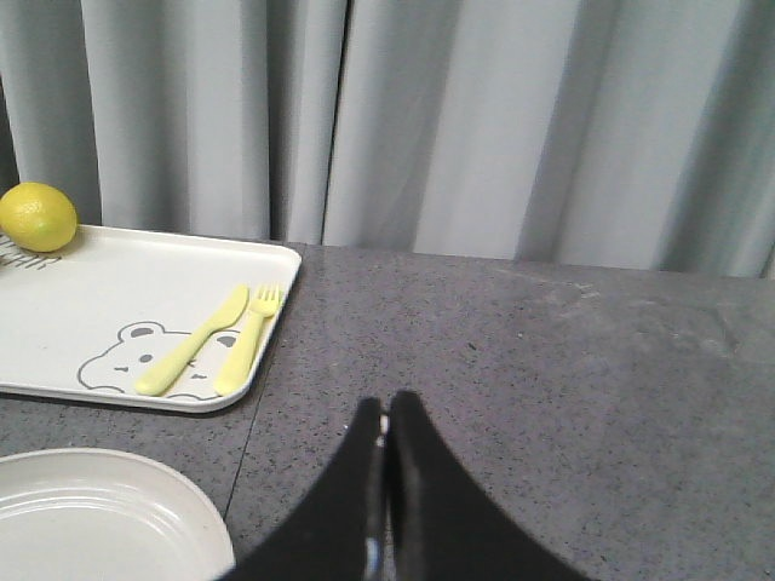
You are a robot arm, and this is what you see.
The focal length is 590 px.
> Distance between end-effector fingertips and the plate near (87, 513)? Answer in centimeters. Tell me briefly.
Measured at the fingertips, my distance to the plate near (87, 513) is 28.7 cm.
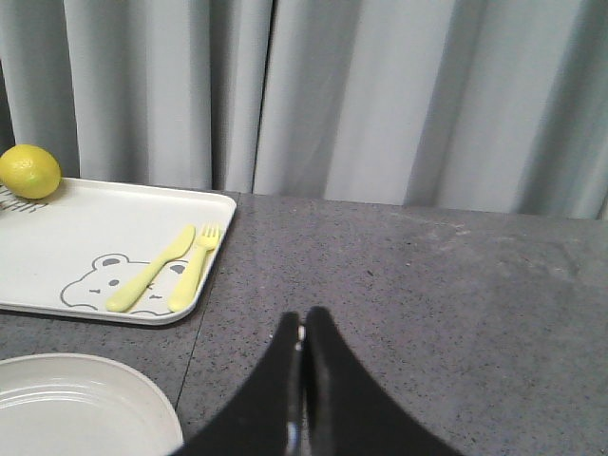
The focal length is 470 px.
> Distance between end-effector fingertips and the plate near (68, 404)? Answer in centimeters. Tell me briefly.
Measured at the fingertips, my distance to the plate near (68, 404) is 28.7 cm.
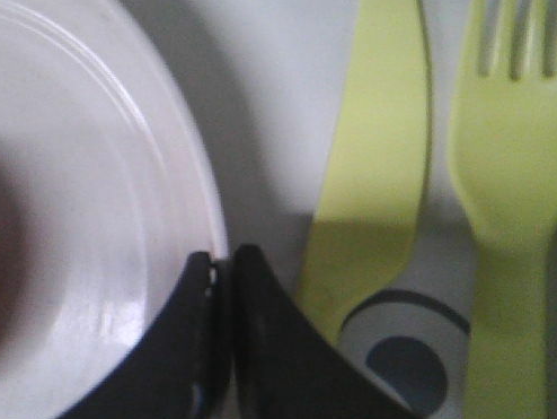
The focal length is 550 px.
> Distance between end-effector fingertips and the plate near (17, 93)? Answer in centimeters. Tell me briefly.
Measured at the fingertips, my distance to the plate near (17, 93) is 8.4 cm.
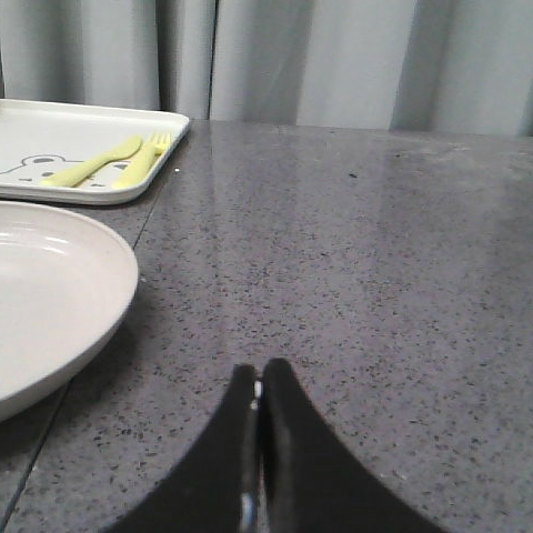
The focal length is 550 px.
> Distance between end-effector fingertips and the plate near (20, 289)? Answer in centimeters. Tell me briefly.
Measured at the fingertips, my distance to the plate near (20, 289) is 22.1 cm.
